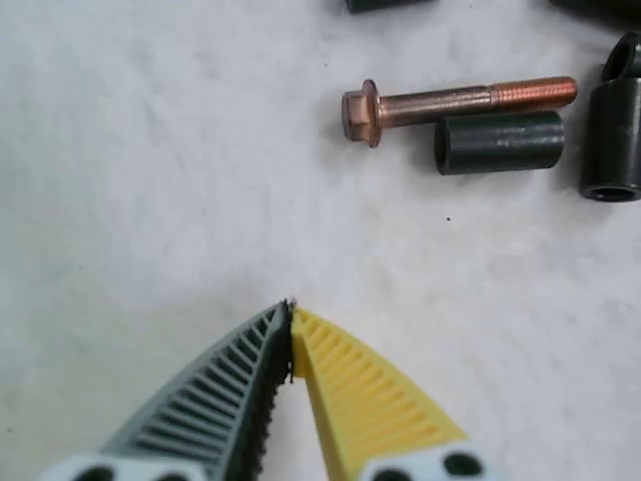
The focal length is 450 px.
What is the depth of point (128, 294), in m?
0.153
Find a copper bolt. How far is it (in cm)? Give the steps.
Pixel: (371, 112)
Edge pixels: (342, 113), (532, 110)
Size in pixels = sqrt((532 - 342)**2 + (113 - 110)**2) = 190 px
True size ~ 6.2 cm
Distance = focal length * true size / size in pixels = 450 * 6.2 / 190 = 14.7 cm
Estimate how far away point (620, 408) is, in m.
0.135
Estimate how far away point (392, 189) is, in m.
0.152
